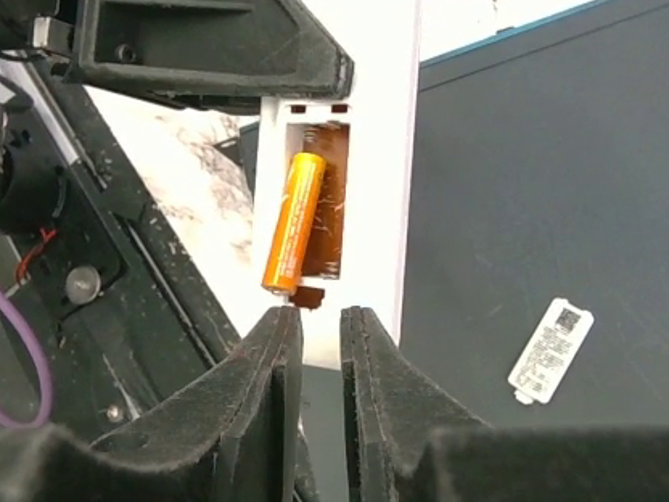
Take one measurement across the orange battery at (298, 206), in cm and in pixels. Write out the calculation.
Actual span ~ 4.3 cm
Endpoints: (278, 293), (312, 153)
Apparent span = sqrt((312 - 278)**2 + (293 - 153)**2) = 144 px
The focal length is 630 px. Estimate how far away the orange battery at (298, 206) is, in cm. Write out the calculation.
Depth = focal length * actual span / apparent span = 630 * 4.3 / 144 = 18.8 cm
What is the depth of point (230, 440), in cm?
7.3
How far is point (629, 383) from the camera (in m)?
0.337
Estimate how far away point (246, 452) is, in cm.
7.5
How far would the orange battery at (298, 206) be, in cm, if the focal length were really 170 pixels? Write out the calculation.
Depth = focal length * actual span / apparent span = 170 * 4.3 / 144 = 5.1 cm
